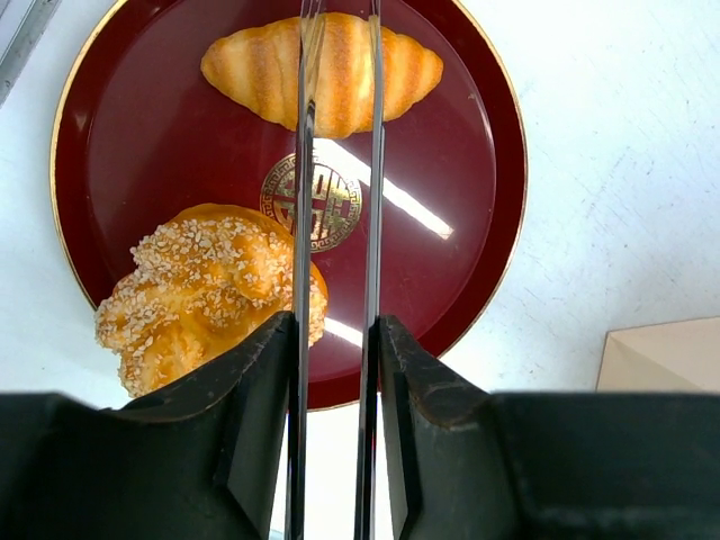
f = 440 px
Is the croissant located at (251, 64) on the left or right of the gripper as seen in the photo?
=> From the hand's current position, the croissant located at (251, 64) is to the left.
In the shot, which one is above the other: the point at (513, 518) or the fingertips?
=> In the shot, the fingertips are above the point at (513, 518).
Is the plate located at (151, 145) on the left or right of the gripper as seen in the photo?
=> From the hand's current position, the plate located at (151, 145) is to the left.
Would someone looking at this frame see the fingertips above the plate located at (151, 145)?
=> No.
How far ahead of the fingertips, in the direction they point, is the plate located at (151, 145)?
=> Counting only the direction the gripper points, the plate located at (151, 145) is ahead of the jaw tips by 0.146 m.
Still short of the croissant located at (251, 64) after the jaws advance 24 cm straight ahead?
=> No.
